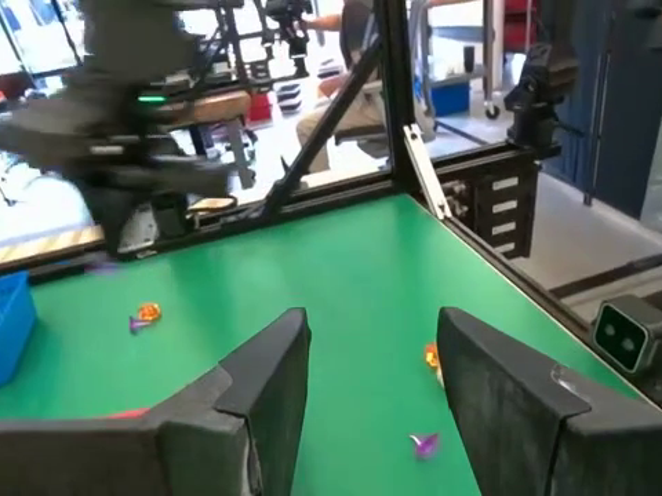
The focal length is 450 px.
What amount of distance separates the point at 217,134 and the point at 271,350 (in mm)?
2965

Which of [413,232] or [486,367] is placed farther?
[413,232]

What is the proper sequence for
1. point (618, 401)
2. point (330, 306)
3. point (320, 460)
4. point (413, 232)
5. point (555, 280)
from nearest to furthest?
point (618, 401) < point (320, 460) < point (330, 306) < point (413, 232) < point (555, 280)

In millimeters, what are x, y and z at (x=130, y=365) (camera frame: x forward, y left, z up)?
(436, 197, -116)

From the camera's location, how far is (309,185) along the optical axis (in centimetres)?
73.7

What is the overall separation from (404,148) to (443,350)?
593 millimetres

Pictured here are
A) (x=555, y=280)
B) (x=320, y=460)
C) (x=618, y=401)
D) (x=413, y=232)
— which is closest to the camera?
(x=618, y=401)

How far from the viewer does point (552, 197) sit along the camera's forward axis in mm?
2285

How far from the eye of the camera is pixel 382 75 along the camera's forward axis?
62.1 cm

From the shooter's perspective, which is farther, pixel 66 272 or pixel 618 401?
pixel 66 272

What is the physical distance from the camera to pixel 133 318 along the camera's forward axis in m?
0.51

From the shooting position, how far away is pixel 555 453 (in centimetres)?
5.9

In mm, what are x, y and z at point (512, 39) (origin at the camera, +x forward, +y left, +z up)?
(3413, -1388, 1600)

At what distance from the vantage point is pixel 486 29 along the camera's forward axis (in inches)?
128.13

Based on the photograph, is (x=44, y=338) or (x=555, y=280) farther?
(x=555, y=280)

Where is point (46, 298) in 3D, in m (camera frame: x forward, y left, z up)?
(0.583, 0.375, -0.066)

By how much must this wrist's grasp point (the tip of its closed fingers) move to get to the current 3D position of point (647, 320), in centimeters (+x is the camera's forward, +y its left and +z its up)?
(20.2, -21.3, -3.1)

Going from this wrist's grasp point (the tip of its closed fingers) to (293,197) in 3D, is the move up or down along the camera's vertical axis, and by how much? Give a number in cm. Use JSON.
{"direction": "up", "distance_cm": 9.8}

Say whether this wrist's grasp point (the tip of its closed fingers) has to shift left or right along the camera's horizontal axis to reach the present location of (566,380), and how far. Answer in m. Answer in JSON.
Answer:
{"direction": "right", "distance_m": 0.026}

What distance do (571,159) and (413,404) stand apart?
7.255 ft

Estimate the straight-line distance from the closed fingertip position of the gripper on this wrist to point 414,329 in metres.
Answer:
0.33

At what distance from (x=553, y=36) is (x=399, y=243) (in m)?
0.39

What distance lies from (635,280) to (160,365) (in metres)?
1.74

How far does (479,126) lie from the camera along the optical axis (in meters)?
3.39

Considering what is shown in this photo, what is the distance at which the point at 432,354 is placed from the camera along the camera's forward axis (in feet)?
1.25

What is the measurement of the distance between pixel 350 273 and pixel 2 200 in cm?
373.3

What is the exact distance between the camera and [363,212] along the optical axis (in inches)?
26.47
